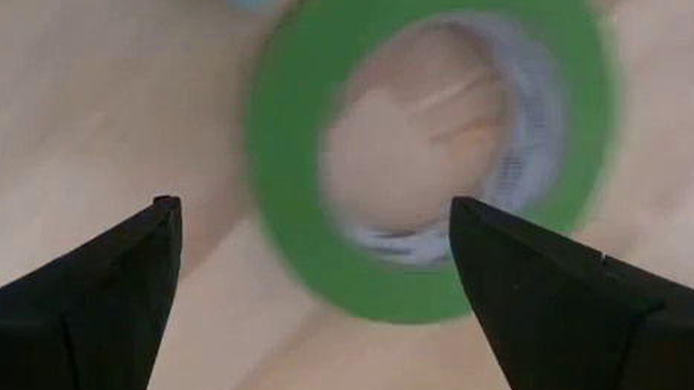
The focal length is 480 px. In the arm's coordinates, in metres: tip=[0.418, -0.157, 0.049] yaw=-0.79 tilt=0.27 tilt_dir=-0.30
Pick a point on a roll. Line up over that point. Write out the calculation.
Roll: pixel (437, 127)
Spot straight below the gripper: (291, 187)
Gap right in the picture ≈ 0.060 m
Gap up in the picture ≈ 0.009 m
Picture right, in the arm's axes = (cos(yaw), sin(yaw)) = (cos(-0.79), sin(-0.79)) = (0.704, -0.710)
Picture up, in the arm's axes = (-sin(yaw), cos(yaw)) = (0.710, 0.704)
Move = gap right × picture right + gap up × picture up = 0.060 × (0.704, -0.710) + 0.009 × (0.710, 0.704) = (0.049, -0.036) m
New position = tip + move = (0.418, -0.157) + (0.049, -0.036) = (0.467, -0.193) m
Distance to move = √(0.049² + (-0.036)²) = 0.061 m
Already lined up (within 0.02 m)? 0.061 ≥ 0.02, so no
